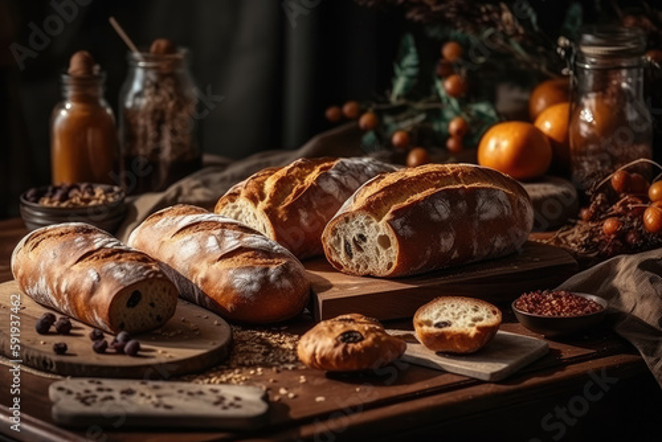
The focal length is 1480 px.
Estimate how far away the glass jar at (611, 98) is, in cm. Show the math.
Edge pixels: (586, 26), (585, 189)
Real size ≈ 17.1 cm
Size in pixels = √((586 - 585)² + (189 - 26)²) = 163 px
Distance from the camera = focal length × real size / size in pixels = 1480 × 17.1 / 163 = 155.3 cm
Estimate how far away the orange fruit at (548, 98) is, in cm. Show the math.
Edge pixels: (528, 107), (569, 83)
Real size ≈ 5.5 cm
Size in pixels = √((569 - 528)² + (107 - 83)²) = 48 px
Distance from the camera = focal length × real size / size in pixels = 1480 × 5.5 / 48 = 169.6 cm
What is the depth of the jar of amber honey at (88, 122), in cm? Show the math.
Edge pixels: (83, 77), (84, 182)
Real size ≈ 11.7 cm
Size in pixels = √((84 - 83)² + (182 - 77)²) = 105 px
Distance from the camera = focal length × real size / size in pixels = 1480 × 11.7 / 105 = 164.9 cm
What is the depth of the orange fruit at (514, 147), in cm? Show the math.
Edge pixels: (476, 151), (552, 151)
Real size ≈ 8.1 cm
Size in pixels = 552 - 476 = 76 px
Distance from the camera = focal length × real size / size in pixels = 1480 × 8.1 / 76 = 157.7 cm
